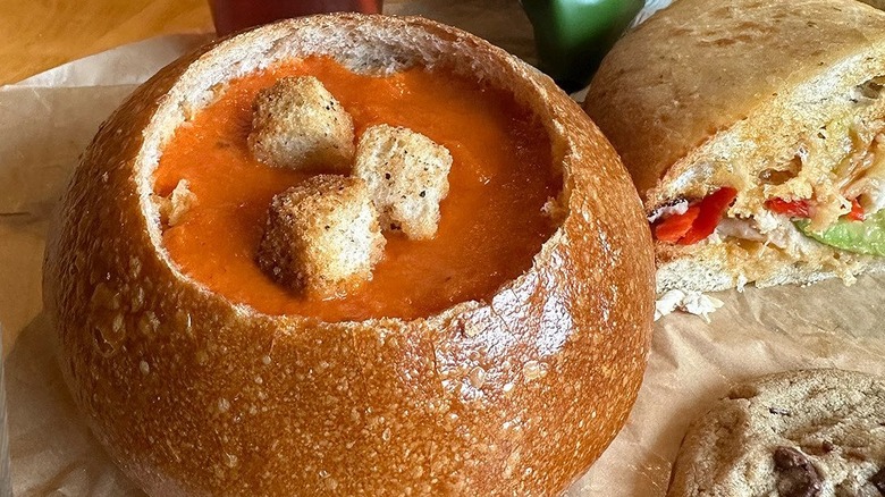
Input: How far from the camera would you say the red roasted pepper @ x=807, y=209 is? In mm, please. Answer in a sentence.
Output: The red roasted pepper @ x=807, y=209 has a depth from the camera of 415 millimetres.
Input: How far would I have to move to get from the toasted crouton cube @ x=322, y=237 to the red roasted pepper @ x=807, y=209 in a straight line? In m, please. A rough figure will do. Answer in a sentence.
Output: The straight-line distance between the toasted crouton cube @ x=322, y=237 and the red roasted pepper @ x=807, y=209 is 0.18 metres.
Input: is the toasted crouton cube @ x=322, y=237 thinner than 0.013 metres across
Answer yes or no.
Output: no
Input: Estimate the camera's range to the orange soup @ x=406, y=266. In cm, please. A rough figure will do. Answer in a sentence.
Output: The orange soup @ x=406, y=266 sits 31 centimetres from the camera.
